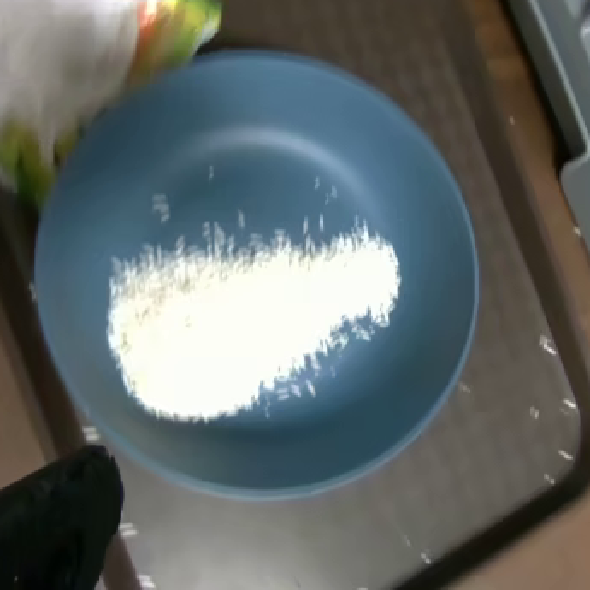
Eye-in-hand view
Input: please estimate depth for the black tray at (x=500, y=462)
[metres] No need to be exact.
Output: around 0.34 m
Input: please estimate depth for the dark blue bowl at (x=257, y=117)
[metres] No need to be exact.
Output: around 0.28 m
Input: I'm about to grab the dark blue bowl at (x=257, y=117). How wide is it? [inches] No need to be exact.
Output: around 8 in
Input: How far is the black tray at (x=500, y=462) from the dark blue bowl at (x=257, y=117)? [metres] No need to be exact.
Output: around 0.25 m
